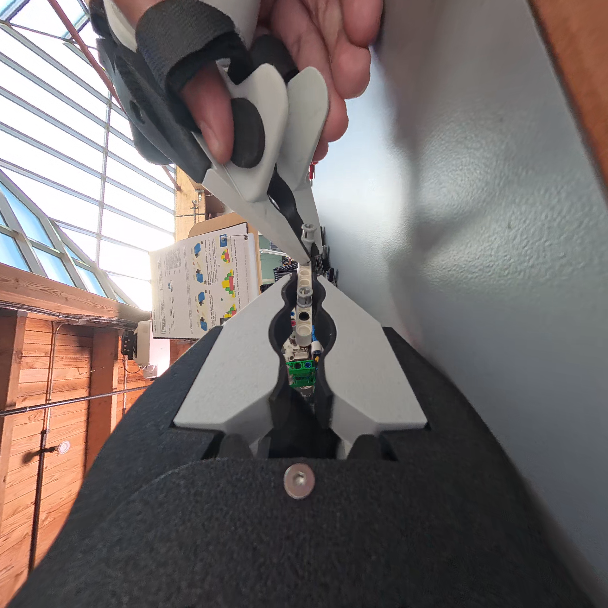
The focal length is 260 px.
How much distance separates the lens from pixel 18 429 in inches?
94.82

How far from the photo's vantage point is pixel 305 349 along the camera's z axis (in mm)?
215

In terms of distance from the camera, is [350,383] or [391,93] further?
[391,93]

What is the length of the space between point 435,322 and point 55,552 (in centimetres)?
10.0

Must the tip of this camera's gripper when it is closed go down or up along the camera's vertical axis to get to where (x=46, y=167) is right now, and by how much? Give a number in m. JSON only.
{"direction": "up", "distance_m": 2.508}

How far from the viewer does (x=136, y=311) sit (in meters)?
3.457

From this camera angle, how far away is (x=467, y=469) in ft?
0.181

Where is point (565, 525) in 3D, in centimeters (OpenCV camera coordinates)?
(4.8, 4.1, 4.7)

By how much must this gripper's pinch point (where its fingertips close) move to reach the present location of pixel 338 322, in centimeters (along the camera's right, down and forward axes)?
(1.3, 2.2, -5.5)

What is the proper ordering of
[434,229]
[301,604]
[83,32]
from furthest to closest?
[83,32] > [434,229] > [301,604]

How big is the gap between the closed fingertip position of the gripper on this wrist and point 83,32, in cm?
825.1

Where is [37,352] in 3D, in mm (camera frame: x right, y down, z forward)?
(-2785, 509, 2669)

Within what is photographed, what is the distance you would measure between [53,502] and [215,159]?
4216 mm

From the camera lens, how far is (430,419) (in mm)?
65

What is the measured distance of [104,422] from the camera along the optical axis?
3.196 metres

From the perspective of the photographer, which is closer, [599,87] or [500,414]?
[599,87]

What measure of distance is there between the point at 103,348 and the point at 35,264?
7.407ft

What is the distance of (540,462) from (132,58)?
19.3 cm

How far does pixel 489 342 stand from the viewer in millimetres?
61

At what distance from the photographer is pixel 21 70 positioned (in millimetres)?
4430

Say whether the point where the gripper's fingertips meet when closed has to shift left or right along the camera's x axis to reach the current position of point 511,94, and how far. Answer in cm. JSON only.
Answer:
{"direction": "right", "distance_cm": 4.0}

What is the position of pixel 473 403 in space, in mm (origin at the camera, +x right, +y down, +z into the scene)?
(45, 27, 68)

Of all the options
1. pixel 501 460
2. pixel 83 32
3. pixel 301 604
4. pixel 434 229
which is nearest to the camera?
pixel 301 604

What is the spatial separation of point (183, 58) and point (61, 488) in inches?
168.07

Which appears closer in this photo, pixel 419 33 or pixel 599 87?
pixel 599 87

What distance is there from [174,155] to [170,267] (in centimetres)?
73.3

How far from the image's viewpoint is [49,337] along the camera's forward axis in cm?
281.9
